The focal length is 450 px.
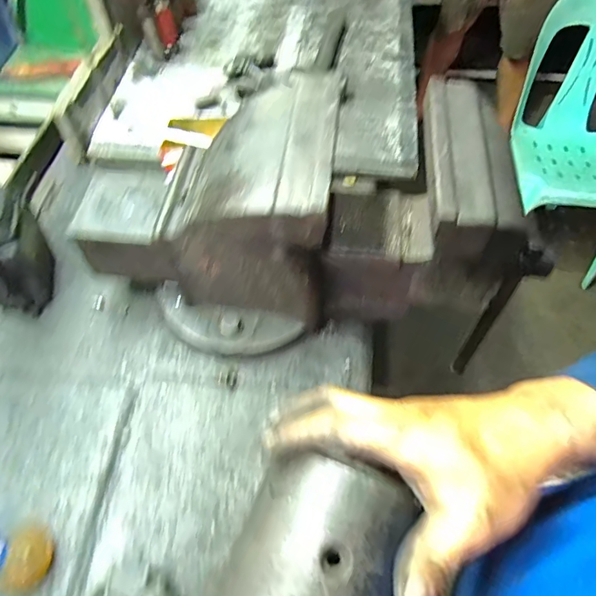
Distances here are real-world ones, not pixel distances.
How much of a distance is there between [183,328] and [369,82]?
60.9cm

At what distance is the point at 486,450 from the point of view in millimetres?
250

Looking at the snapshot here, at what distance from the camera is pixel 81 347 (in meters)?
0.619

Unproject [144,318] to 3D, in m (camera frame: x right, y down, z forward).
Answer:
(-0.217, 0.030, 0.635)

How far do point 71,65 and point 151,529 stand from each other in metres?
1.067

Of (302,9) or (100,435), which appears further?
(302,9)

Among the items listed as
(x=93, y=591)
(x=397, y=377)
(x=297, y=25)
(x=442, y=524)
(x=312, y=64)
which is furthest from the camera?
(x=397, y=377)

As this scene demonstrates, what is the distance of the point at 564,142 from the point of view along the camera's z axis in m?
1.480

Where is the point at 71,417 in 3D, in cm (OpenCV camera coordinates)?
(-28.5, 14.9, 56.6)

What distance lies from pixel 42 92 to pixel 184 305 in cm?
78.4

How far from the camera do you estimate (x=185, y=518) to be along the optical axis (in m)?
0.503

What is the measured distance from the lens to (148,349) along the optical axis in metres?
0.614

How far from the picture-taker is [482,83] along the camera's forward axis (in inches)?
88.00

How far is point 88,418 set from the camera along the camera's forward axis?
0.565 metres

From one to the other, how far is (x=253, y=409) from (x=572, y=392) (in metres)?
0.373

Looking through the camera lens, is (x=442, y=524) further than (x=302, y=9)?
No

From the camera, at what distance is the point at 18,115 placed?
1.087 m

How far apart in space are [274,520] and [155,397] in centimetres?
35.5

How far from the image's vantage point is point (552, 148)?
1.470 m

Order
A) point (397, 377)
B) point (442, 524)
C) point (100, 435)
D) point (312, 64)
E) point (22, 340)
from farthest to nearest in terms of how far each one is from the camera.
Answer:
point (397, 377)
point (312, 64)
point (22, 340)
point (100, 435)
point (442, 524)

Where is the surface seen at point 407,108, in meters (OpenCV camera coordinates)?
(0.203, -0.351, 0.836)

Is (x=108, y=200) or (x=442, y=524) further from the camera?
(x=108, y=200)

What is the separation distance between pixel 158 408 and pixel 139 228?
22.6cm
